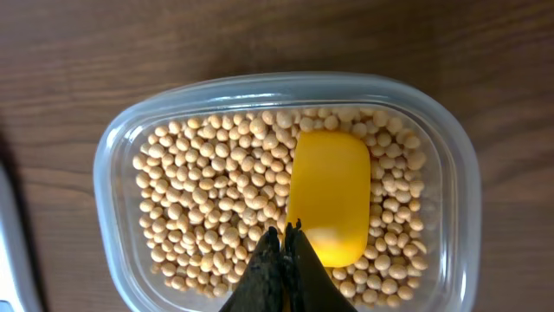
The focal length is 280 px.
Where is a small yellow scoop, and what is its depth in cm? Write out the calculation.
Position in the image: (331, 173)
Opposite edges: (290, 196), (368, 202)
Size in the image = √((368 − 290)² + (202 − 196)²) = 78 px
Actual size ≈ 3.3 cm
Distance from the camera = focal length × actual size ÷ size in the image = 280 × 3.3 ÷ 78 = 11.8 cm
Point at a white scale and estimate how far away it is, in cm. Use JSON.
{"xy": [16, 276], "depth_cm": 23.6}
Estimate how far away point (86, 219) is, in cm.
23.1
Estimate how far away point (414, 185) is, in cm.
11.6
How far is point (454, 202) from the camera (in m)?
0.10
